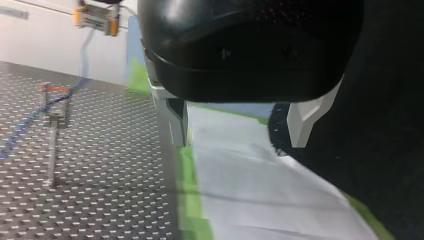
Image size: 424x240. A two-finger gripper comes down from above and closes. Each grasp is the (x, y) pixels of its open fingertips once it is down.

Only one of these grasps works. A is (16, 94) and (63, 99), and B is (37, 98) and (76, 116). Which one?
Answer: B

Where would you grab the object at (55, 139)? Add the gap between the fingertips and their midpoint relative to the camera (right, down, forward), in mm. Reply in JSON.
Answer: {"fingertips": [[31, 105], [78, 110]], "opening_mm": 55, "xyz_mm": [-211, -29, 403]}

